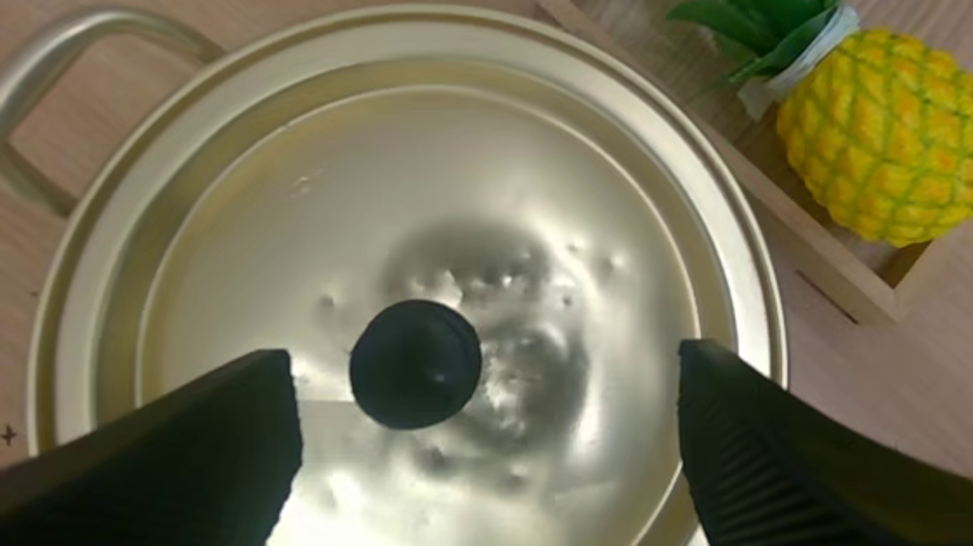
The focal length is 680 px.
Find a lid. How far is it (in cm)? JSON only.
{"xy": [573, 210], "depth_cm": 16.5}
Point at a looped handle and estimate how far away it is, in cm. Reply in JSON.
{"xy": [70, 54], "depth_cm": 13.9}
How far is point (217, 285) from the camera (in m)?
0.156
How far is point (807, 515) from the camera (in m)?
0.069
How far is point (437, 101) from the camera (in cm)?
16.5
